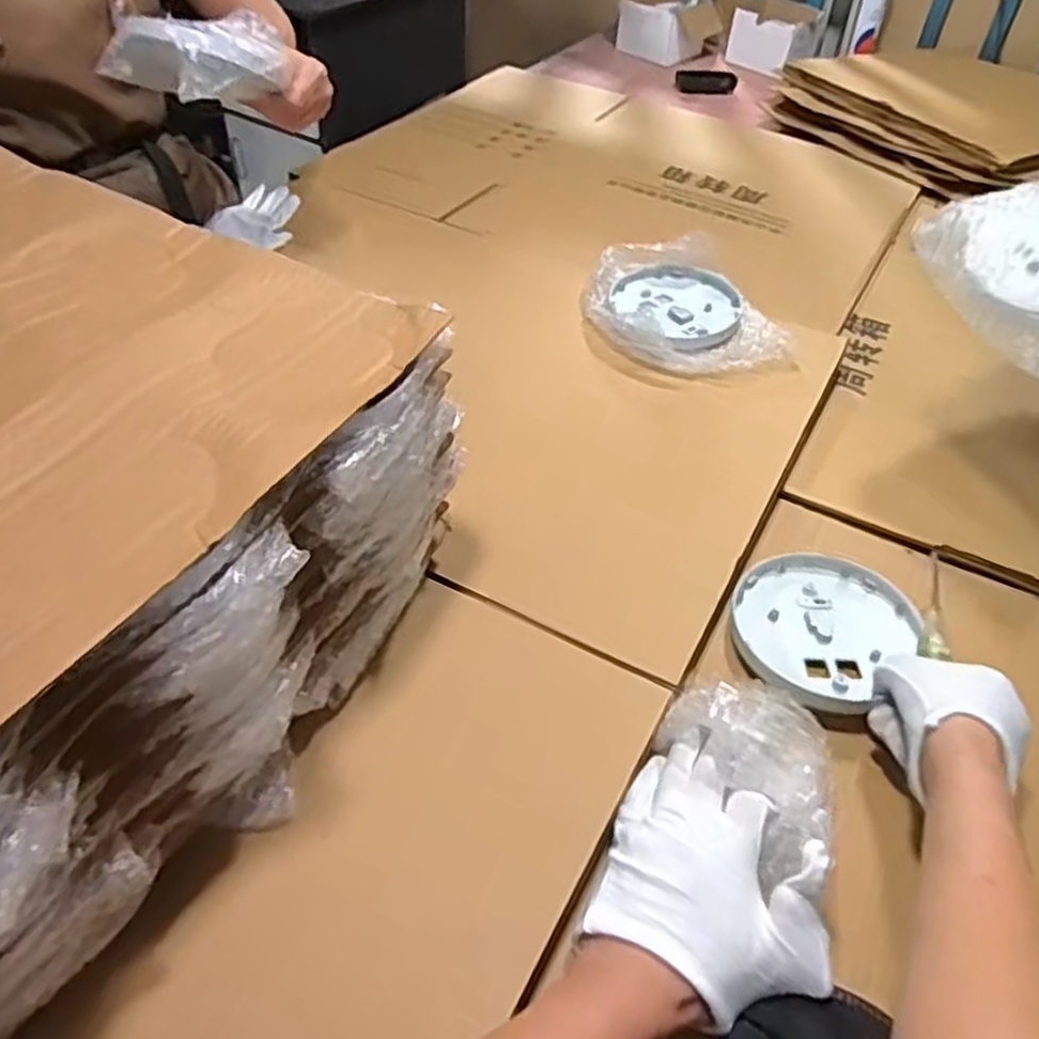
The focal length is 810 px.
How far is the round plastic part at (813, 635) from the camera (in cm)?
59.8
